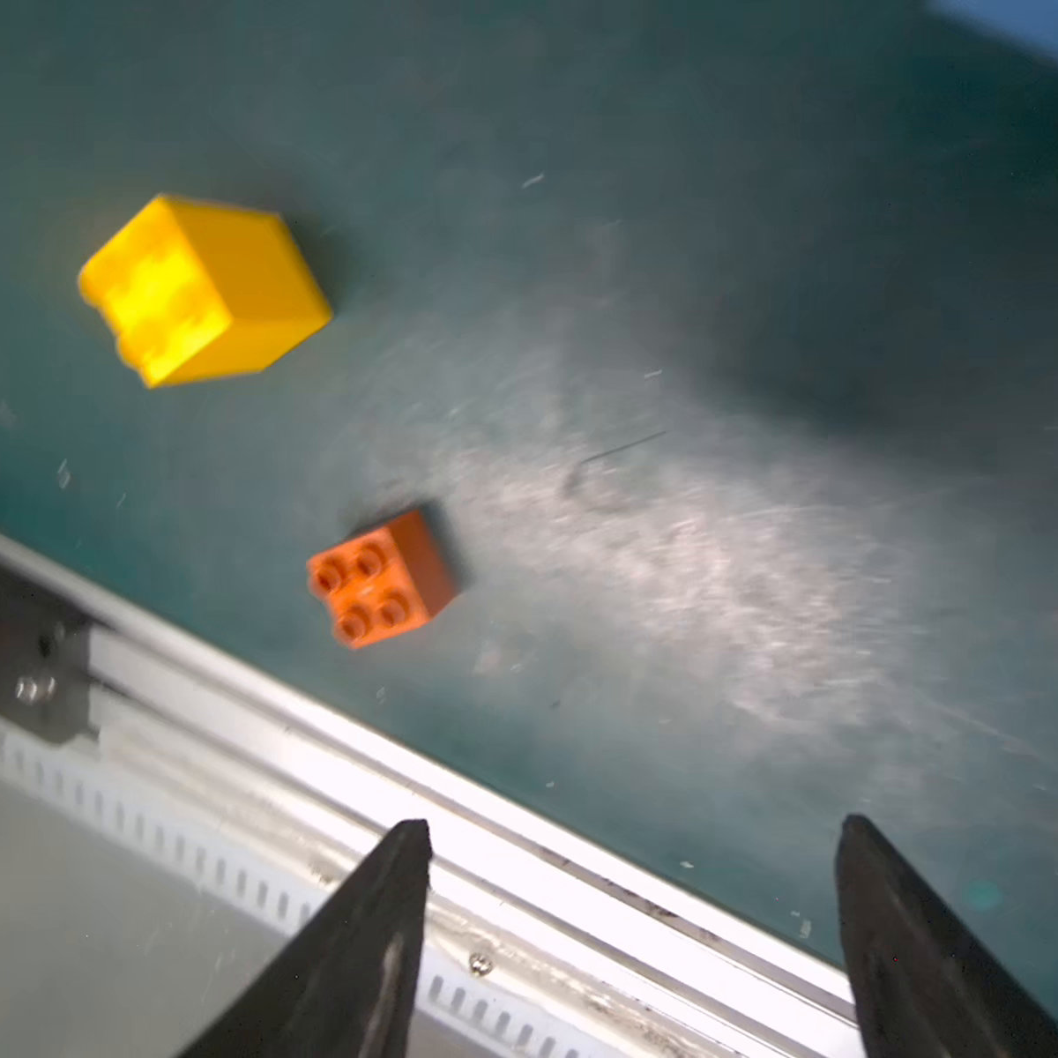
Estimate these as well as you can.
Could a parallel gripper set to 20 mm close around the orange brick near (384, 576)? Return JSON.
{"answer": false}
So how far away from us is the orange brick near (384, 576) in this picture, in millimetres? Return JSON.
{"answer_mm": 190}
